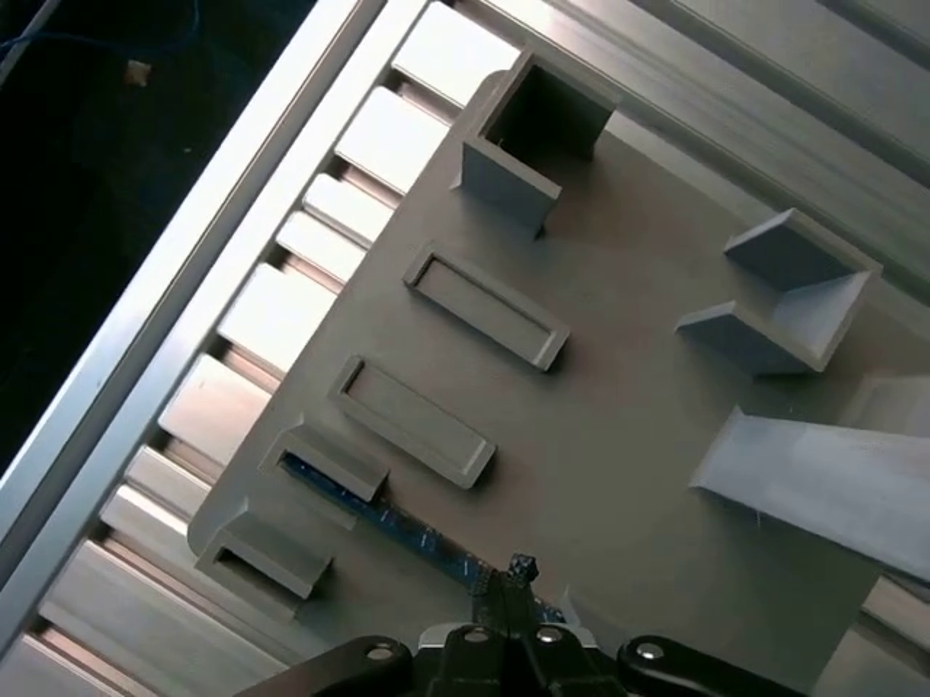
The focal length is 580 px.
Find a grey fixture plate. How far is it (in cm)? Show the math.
Pixel: (602, 436)
Endpoints: (336, 300), (847, 626)
Apparent span = sqrt((847 - 336)^2 + (626 - 300)^2) = 606 px
True span: about 21.7 cm
Distance = focal length * true span / apparent span = 580 * 21.7 / 606 = 20.8 cm
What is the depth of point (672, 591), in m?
0.203
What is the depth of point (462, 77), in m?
0.213
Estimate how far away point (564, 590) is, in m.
0.201
